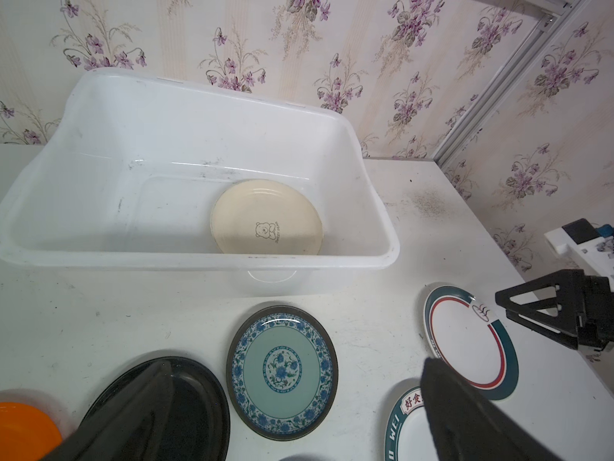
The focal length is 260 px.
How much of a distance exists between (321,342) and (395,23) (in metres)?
0.583

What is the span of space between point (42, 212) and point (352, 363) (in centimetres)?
41.5

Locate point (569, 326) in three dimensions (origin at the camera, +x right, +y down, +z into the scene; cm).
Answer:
(28.8, 9.9, 29.4)

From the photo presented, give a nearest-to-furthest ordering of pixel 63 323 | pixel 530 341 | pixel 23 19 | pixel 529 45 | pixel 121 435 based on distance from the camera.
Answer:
pixel 121 435, pixel 63 323, pixel 23 19, pixel 530 341, pixel 529 45

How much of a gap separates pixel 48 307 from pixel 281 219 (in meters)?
0.336

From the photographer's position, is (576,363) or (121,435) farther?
(576,363)

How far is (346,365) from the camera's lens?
1.262 ft

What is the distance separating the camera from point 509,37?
1.993 ft

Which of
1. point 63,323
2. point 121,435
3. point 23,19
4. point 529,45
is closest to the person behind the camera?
point 121,435

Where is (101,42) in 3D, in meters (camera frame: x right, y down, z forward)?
(-0.327, -0.280, 0.396)

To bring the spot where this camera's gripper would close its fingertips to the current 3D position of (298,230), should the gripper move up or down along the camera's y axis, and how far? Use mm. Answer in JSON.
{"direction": "up", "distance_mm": 50}

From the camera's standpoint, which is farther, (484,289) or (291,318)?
(484,289)

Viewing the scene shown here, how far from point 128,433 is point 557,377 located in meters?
0.686

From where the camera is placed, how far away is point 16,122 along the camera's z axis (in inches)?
16.65

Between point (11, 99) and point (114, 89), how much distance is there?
19.4 cm

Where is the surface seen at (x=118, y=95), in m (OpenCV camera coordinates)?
(-0.289, -0.194, 0.384)

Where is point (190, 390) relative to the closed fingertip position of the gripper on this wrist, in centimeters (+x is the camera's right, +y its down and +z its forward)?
(-13.5, 12.7, 20.6)

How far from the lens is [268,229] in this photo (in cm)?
45.4

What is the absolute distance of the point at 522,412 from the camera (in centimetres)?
42.8

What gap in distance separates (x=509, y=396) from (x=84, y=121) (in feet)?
2.445

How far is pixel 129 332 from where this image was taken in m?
0.324

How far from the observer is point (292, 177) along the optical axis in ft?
1.841

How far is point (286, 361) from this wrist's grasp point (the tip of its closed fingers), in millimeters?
290

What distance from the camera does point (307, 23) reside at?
47.4 centimetres

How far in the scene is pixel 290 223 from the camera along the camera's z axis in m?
0.474

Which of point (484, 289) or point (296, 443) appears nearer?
point (296, 443)

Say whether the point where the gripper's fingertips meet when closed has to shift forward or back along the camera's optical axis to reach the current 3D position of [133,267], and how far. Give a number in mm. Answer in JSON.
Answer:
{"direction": "forward", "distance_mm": 135}
